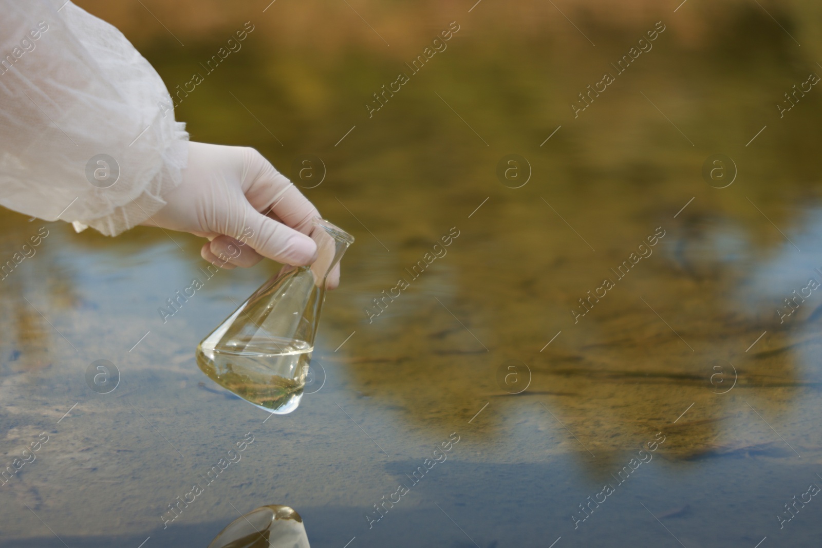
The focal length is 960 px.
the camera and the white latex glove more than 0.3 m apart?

Yes.

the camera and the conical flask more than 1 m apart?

No.

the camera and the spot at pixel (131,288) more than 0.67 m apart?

Yes.

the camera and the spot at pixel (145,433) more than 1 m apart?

No.

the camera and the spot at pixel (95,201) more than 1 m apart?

No.

